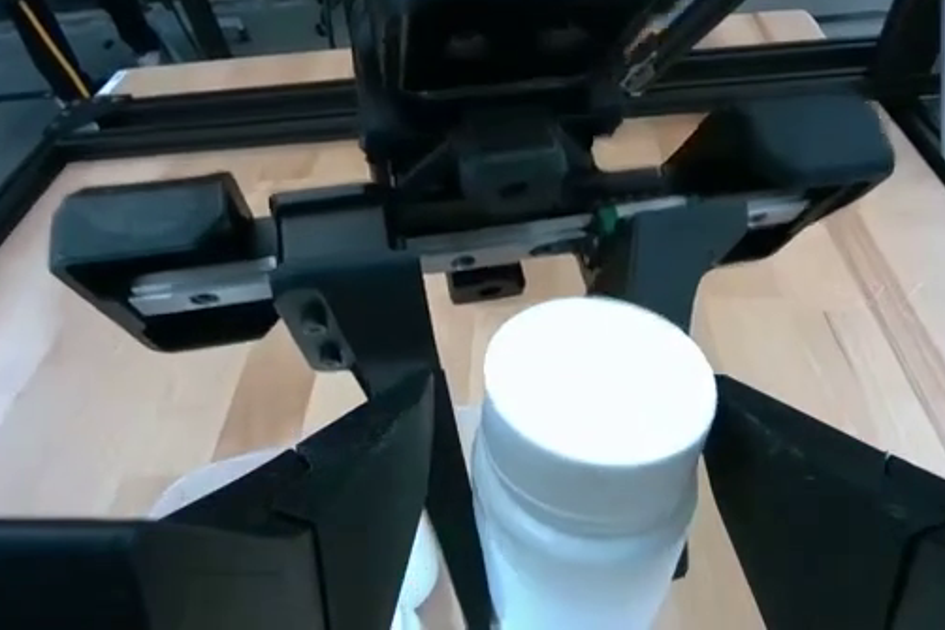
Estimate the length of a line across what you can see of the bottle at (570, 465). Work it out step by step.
Real size ≈ 3.6 cm
Edge pixels: (472, 452), (694, 482)
Size in the image = sqrt((694 - 472)^2 + (482 - 452)^2) = 224 px
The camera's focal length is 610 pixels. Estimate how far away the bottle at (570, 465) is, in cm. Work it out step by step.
Depth = focal length * real size / size in the image = 610 * 3.6 / 224 = 9.8 cm
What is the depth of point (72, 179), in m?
0.535
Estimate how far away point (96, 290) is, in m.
0.122
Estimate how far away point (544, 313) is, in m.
0.102
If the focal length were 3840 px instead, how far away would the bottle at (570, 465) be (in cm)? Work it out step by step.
Depth = focal length * real size / size in the image = 3840 * 3.6 / 224 = 61.7 cm
